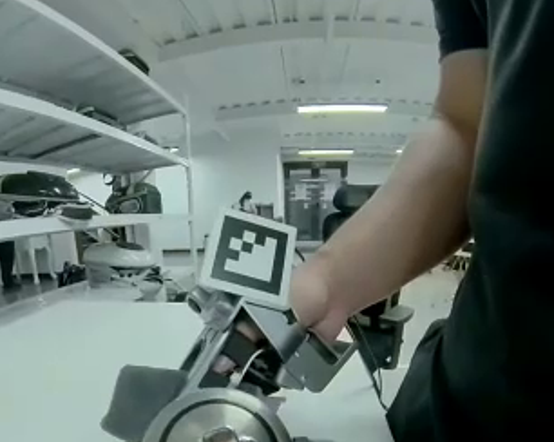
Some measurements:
**Question:** If I'm looking through this camera, how far away is the spot at pixel 62,348?
**Answer:** 354 mm.

**Question:** If I'm looking through this camera, how far away is the spot at pixel 158,346?
**Answer:** 391 mm.

**Question:** If I'm looking through this camera, how far away is the spot at pixel 274,332?
**Answer:** 180 mm.

**Question:** If I'm looking through this camera, how far away is the spot at pixel 111,223?
**Answer:** 1101 mm.

